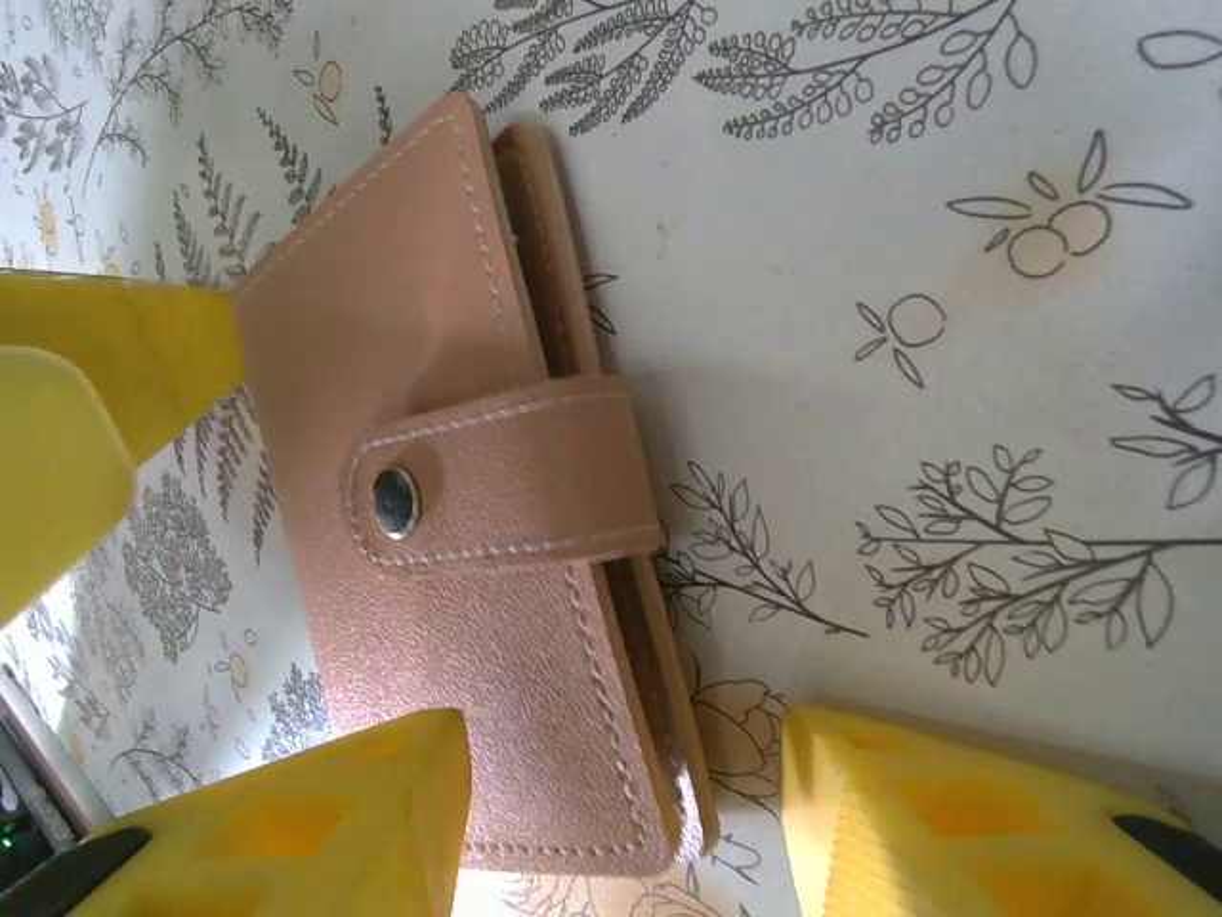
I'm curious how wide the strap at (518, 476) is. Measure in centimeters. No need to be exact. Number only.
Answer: 2
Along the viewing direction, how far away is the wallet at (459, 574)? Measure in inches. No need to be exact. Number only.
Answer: 4
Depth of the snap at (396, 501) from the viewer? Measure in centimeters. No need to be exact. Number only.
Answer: 10
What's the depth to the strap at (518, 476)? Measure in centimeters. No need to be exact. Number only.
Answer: 9
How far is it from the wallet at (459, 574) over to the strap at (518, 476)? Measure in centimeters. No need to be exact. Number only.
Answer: 2
